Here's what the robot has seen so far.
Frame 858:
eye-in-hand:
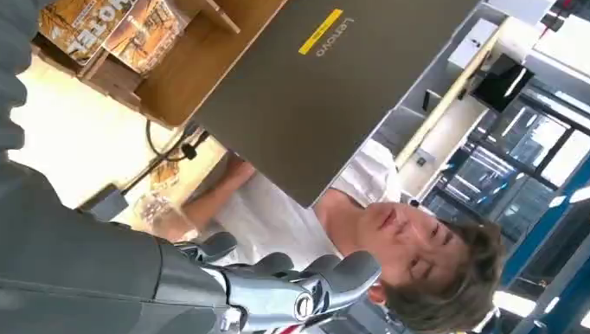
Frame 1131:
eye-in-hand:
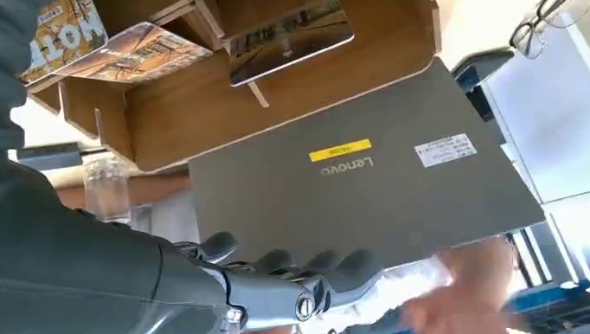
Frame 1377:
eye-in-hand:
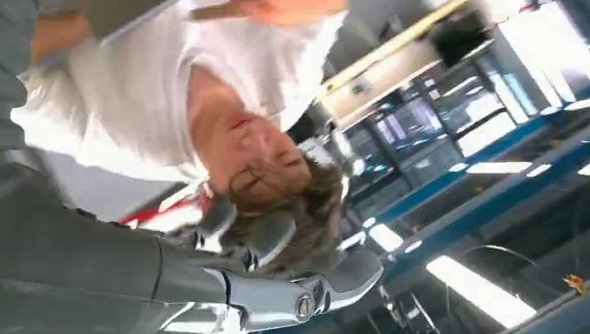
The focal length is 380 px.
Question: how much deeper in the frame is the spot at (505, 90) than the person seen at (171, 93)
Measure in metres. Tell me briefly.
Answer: Close to 4.645 m.

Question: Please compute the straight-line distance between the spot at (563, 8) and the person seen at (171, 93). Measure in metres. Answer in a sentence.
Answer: My estimate is 5.991 m.

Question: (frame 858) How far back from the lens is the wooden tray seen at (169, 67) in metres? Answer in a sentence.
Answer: The camera is 0.326 m from the wooden tray seen at (169, 67).

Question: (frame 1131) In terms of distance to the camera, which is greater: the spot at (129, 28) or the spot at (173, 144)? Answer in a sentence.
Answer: That would be the spot at (173, 144).

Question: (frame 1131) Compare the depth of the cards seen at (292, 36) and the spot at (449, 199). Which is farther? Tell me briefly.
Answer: The spot at (449, 199).

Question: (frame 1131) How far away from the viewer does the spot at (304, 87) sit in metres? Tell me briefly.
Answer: Depth: 0.234 m.

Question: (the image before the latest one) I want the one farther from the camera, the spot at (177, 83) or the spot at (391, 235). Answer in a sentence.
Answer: My answer is the spot at (391, 235).

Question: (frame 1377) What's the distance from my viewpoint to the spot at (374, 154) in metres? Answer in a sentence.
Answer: The spot at (374, 154) sits about 5.538 m away.

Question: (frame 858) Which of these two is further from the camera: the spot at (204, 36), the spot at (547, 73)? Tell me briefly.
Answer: Looks like the spot at (547, 73).

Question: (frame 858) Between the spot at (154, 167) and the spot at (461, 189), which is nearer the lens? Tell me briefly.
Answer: Should be the spot at (154, 167).

